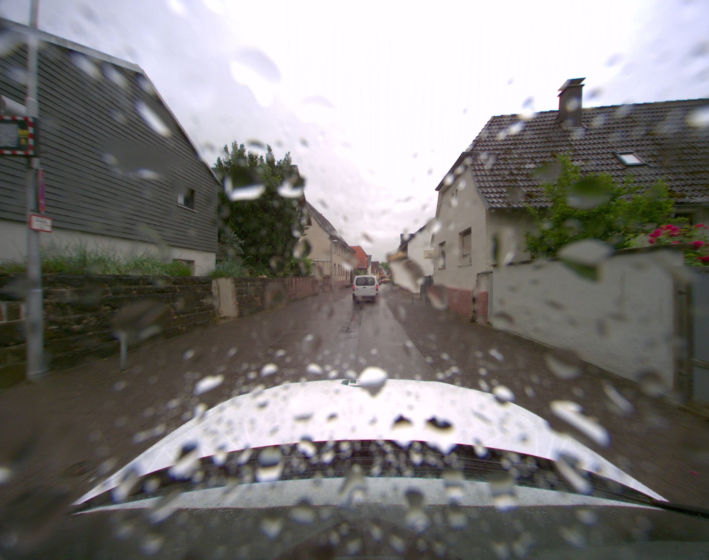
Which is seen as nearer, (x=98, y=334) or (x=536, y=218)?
(x=98, y=334)

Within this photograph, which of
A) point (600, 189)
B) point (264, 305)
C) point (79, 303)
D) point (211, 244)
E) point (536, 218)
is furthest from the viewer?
point (264, 305)

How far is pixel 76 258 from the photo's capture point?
16.4 feet

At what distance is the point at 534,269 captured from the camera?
586 cm

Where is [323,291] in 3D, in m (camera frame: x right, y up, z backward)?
(-4.03, -1.50, -29.71)

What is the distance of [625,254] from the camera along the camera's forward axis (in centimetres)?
378

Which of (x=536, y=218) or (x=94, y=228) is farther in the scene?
(x=536, y=218)

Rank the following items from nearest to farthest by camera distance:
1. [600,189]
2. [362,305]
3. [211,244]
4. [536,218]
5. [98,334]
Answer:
[98,334] → [600,189] → [536,218] → [211,244] → [362,305]

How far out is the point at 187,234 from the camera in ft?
29.0

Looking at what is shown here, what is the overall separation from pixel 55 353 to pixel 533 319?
8.56 m

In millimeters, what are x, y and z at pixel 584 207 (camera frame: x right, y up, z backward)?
(4853, 1504, -5732)

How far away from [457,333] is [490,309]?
1772 mm

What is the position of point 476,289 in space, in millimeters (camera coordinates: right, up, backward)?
(3951, -385, -8938)

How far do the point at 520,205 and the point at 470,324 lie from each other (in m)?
3.77

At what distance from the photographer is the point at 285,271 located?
16.7m

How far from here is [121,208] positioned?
6.53 meters

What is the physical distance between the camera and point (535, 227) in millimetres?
8036

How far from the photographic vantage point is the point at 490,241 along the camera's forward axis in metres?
8.29

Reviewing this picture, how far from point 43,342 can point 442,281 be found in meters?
13.2

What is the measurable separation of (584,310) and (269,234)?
474 inches

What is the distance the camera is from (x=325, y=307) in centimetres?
1393

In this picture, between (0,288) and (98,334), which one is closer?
(0,288)

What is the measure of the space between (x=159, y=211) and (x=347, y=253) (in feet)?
129
